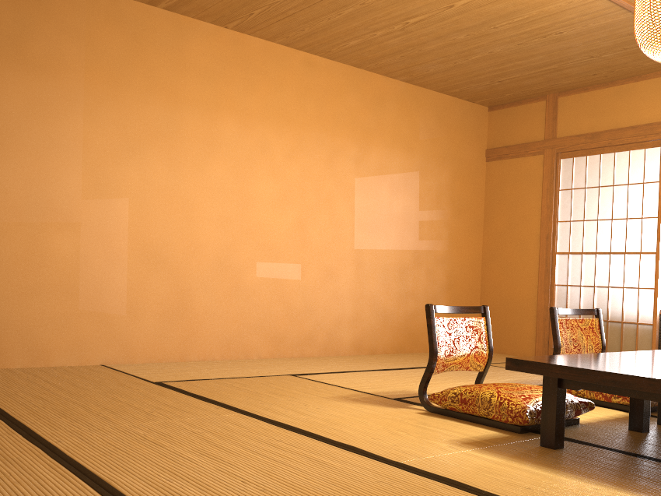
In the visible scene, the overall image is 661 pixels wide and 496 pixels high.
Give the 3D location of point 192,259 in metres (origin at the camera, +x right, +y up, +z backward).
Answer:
(-1.01, -0.09, -5.04)

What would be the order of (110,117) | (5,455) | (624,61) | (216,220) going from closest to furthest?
(5,455) < (110,117) < (216,220) < (624,61)

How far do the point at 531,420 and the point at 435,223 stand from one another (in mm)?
3776

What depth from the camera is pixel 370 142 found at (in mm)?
6153

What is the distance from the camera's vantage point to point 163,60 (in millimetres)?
4911

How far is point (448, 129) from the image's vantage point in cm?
680

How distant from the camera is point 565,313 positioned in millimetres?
4341

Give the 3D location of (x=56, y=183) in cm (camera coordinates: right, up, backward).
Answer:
(-177, 42, -443)

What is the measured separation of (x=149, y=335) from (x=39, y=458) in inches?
101

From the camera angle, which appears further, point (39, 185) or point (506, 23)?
point (506, 23)

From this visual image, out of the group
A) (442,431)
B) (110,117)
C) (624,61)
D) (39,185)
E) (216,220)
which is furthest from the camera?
(624,61)

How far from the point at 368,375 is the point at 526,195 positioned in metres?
2.94

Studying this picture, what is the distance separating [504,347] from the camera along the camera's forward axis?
682 centimetres

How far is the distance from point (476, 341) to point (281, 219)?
229cm

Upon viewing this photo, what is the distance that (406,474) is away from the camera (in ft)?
7.53

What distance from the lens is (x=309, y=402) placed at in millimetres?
3560

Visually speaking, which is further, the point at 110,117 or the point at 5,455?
the point at 110,117

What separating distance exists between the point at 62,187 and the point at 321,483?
3088 mm

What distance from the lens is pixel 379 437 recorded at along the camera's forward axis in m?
2.84

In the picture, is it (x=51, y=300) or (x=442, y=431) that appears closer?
(x=442, y=431)

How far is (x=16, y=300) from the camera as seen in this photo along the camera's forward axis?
4.26 m

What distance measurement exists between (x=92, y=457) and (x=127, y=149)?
9.39 feet

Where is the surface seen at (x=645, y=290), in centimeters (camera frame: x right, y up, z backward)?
(408, -55, -903)
